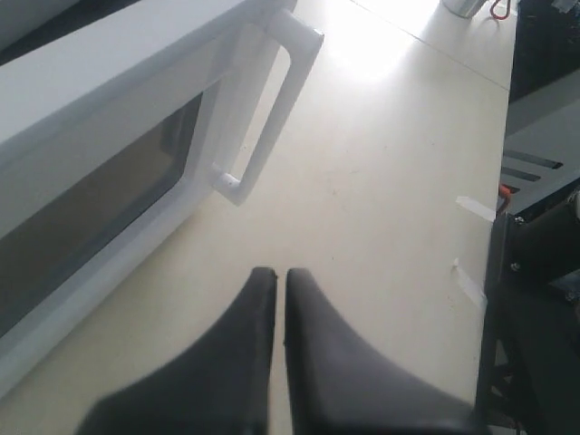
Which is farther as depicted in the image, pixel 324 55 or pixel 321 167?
pixel 324 55

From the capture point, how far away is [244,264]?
42.9 cm

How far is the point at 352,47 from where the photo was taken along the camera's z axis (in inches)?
26.71

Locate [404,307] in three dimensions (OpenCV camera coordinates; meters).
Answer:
(0.120, 0.114, 0.461)

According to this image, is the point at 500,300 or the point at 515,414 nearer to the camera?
the point at 515,414

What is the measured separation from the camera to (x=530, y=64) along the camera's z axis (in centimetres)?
107.5

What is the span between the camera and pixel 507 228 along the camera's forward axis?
0.532 metres

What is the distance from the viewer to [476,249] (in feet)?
1.749

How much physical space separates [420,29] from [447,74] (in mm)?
107

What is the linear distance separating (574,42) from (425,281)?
837 mm

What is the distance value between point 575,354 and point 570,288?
0.227 feet

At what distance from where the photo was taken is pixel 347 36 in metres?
0.692

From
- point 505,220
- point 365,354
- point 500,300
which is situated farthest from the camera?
point 505,220

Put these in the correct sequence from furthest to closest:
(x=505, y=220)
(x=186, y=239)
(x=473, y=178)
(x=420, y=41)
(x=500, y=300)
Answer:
(x=420, y=41) → (x=473, y=178) → (x=505, y=220) → (x=500, y=300) → (x=186, y=239)

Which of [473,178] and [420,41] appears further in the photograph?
[420,41]

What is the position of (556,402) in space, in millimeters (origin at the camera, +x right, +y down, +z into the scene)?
(255, 195, 427)

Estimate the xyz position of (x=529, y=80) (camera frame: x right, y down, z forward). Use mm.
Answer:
(595, -288, 1110)

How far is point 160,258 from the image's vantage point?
40.6 cm

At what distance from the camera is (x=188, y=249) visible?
1.376 feet

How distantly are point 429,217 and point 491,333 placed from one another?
0.141 meters

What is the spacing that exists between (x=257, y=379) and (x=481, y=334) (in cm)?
47.0

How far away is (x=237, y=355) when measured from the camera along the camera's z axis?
0.239 ft

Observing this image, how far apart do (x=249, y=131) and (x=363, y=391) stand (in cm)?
47.4
